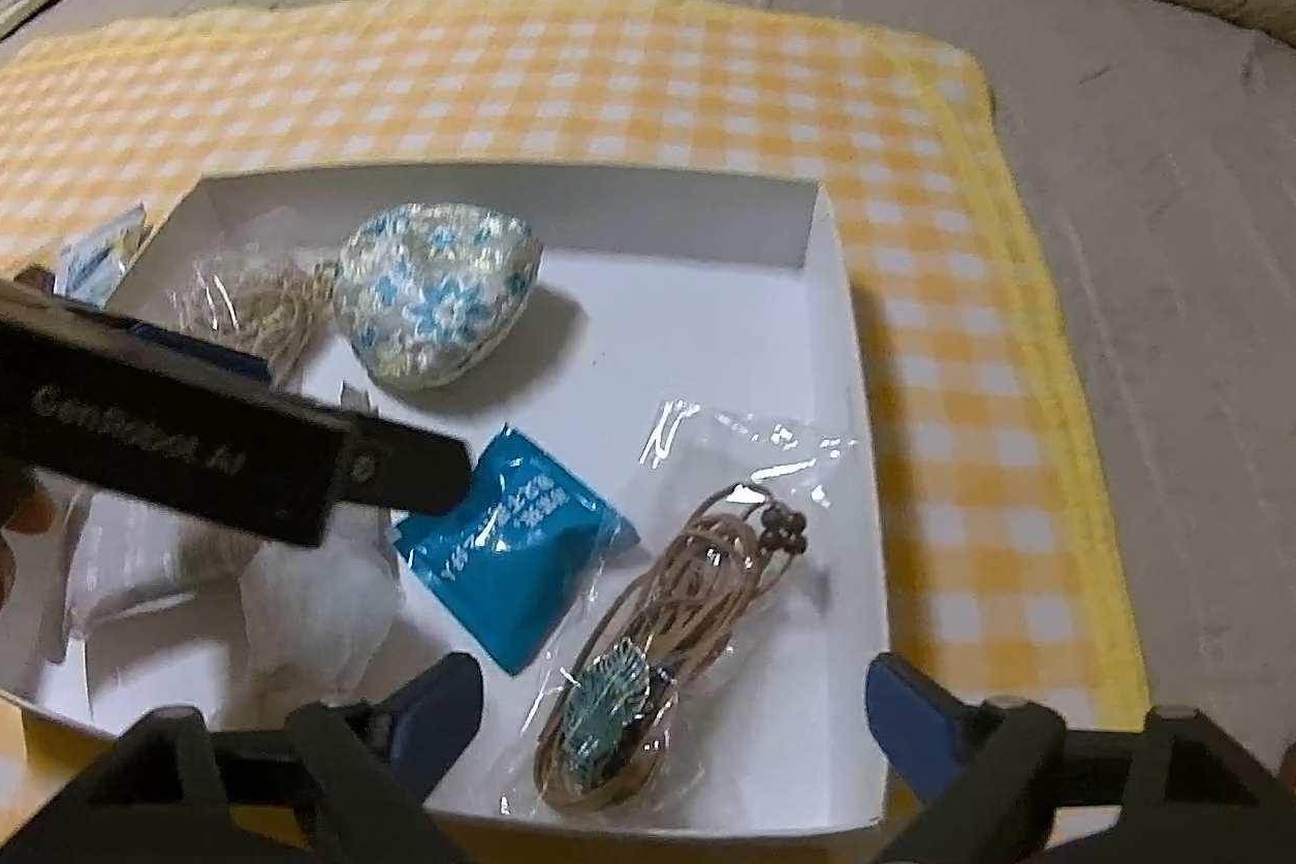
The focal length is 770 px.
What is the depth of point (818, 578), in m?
0.265
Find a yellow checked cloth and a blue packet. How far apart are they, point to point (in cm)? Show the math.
Yellow checked cloth: at (1005, 575), depth ≈ 27.6 cm
Blue packet: at (506, 561), depth ≈ 24.6 cm
Gap across the image ≈ 18.2 cm
Depth gap = 27.6 - 24.6 = 3.0 cm
Distance = √(gap across the image² + depth gap²) = √(18.2² + 3.0²) = 18.4 cm
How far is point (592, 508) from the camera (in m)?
0.261
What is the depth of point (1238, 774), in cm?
6.6
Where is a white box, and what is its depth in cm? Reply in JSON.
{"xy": [695, 286], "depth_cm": 35.1}
